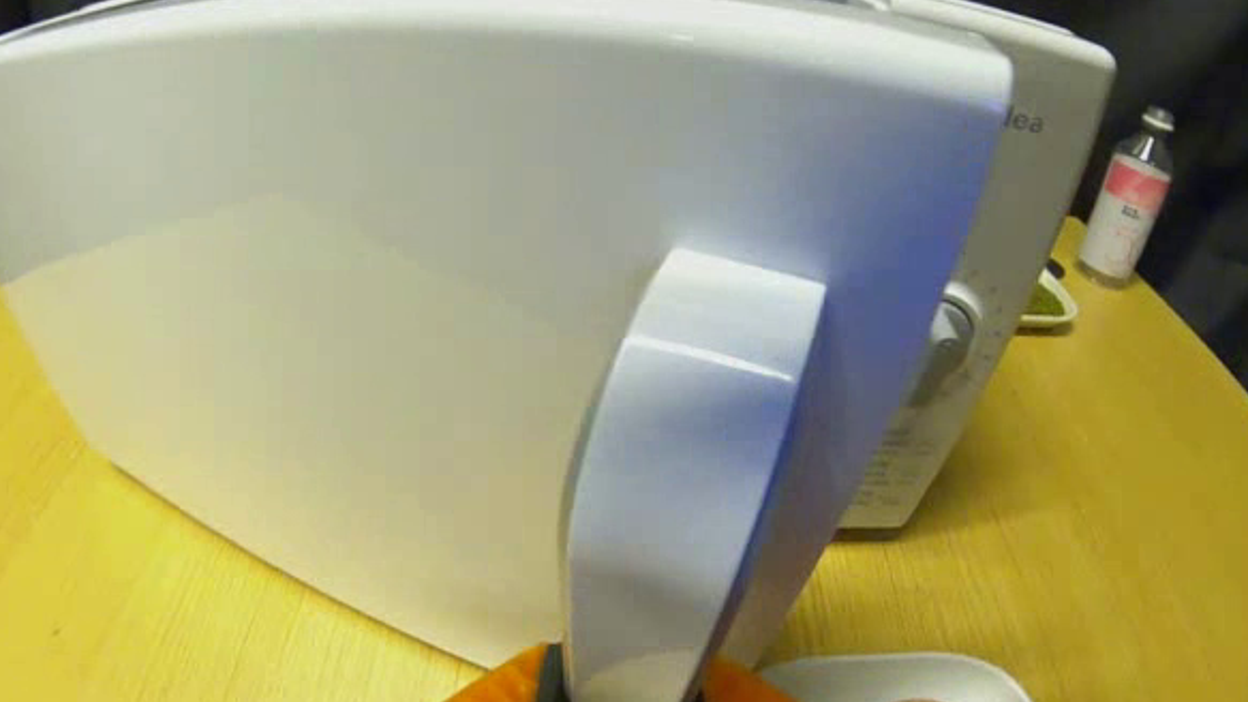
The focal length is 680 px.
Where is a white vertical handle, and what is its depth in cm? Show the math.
Pixel: (705, 379)
Edge pixels: (574, 481), (758, 536)
Size in the image = sqrt((758 - 574)^2 + (536 - 481)^2) = 192 px
True size ≈ 2.2 cm
Distance from the camera = focal length * true size / size in the image = 680 * 2.2 / 192 = 7.8 cm
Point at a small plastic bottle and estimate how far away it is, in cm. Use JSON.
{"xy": [1144, 165], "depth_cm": 41.7}
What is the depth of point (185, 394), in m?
0.166
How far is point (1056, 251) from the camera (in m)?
0.535
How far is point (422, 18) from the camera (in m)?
0.076
